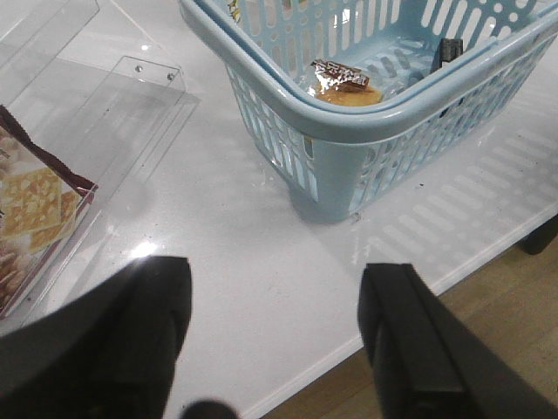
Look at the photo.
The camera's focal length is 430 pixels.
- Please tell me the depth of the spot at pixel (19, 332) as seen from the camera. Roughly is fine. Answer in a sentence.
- The depth of the spot at pixel (19, 332) is 75 mm.
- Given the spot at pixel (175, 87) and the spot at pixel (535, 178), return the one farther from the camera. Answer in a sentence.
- For the spot at pixel (175, 87) versus the spot at pixel (535, 178), the deeper object is the spot at pixel (175, 87).
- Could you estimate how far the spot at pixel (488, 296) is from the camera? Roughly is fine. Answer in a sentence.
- In camera coordinates, the spot at pixel (488, 296) has a depth of 1140 mm.
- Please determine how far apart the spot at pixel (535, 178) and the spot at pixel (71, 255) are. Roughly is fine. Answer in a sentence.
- A string stretched from the spot at pixel (535, 178) to the spot at pixel (71, 255) would measure 463 mm.
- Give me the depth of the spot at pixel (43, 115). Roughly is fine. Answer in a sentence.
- The distance from the camera to the spot at pixel (43, 115) comes out to 519 mm.
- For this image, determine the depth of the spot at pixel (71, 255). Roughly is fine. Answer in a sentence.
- In this image, the depth of the spot at pixel (71, 255) is roughly 415 mm.
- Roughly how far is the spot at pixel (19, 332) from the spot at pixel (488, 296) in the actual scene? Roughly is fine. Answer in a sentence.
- The segment joining the spot at pixel (19, 332) and the spot at pixel (488, 296) has a length of 1248 mm.
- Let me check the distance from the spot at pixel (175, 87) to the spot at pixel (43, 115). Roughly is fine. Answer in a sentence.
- In the real scene, the spot at pixel (175, 87) and the spot at pixel (43, 115) are separated by 161 mm, point to point.
